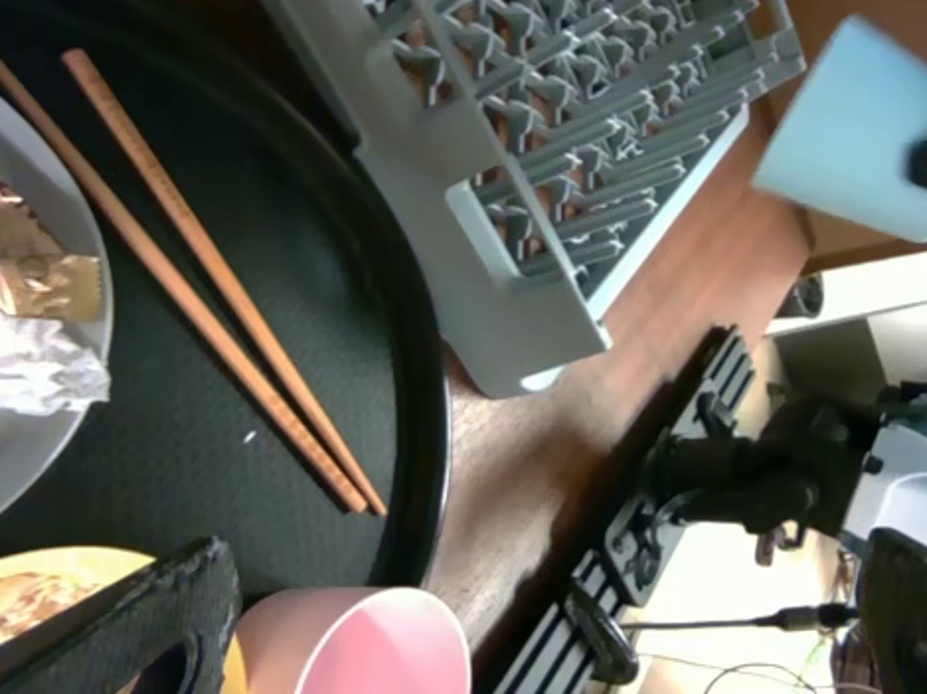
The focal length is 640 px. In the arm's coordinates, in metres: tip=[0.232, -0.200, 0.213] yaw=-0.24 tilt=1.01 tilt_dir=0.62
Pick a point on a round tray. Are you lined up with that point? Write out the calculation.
Round tray: at (176, 469)
Where the gripper would land if lowered vertically: (128, 517)
Offset right in the image: about 0.015 m
Offset up in the image: about 0.019 m
Image right, in the arm's axes = (cos(yaw), sin(yaw)) = (cos(-0.24), sin(-0.24)) = (0.971, -0.238)
Image up, in the arm's axes = (-sin(yaw), cos(yaw)) = (0.238, 0.971)
Move = offset right * image right + offset up * image up = 0.015 * (0.971, -0.238) + 0.019 * (0.238, 0.971) = (0.019, 0.015) m
Target = tip + move = (0.232, -0.200) + (0.019, 0.015) = (0.251, -0.185) m
Distance to move = sqrt(0.019^2 + 0.015^2) = 0.024 m
Lined up (within 0.02 m)? 0.024 >= 0.02, so no
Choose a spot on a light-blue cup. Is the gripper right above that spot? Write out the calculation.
Light-blue cup: at (874, 103)
Where the gripper would land if lowered vertically: (128, 517)
Offset right in the image: about 0.176 m
Offset up in the image: about 0.163 m
Image right, in the arm's axes = (cos(yaw), sin(yaw)) = (cos(-0.24), sin(-0.24)) = (0.971, -0.238)
Image up, in the arm's axes = (-sin(yaw), cos(yaw)) = (0.238, 0.971)
Move = offset right * image right + offset up * image up = 0.176 * (0.971, -0.238) + 0.163 * (0.238, 0.971) = (0.210, 0.116) m
Target = tip + move = (0.232, -0.200) + (0.210, 0.116) = (0.442, -0.084) m
Distance to move = sqrt(0.210^2 + 0.116^2) = 0.240 m
Lined up (within 0.02 m)? 0.240 >= 0.02, so no
